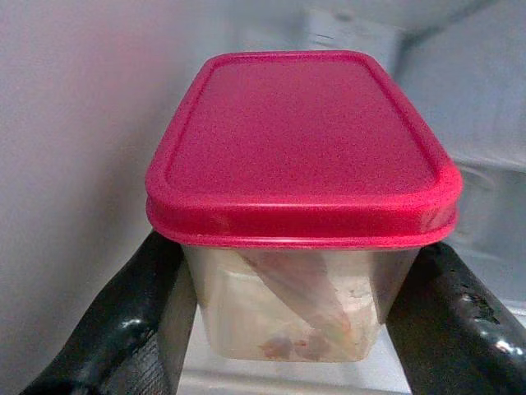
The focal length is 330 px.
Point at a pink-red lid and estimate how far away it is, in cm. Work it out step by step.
Position in the image: (300, 157)
Opposite edges: (157, 149), (443, 149)
Size in the image = 443 - 157 = 286 px
Actual size ~ 6.0 cm
Distance = focal length * actual size / size in the image = 330 * 6.0 / 286 = 6.9 cm
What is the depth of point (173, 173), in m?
0.065
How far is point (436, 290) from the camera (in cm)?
6.4
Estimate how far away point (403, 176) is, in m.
0.061
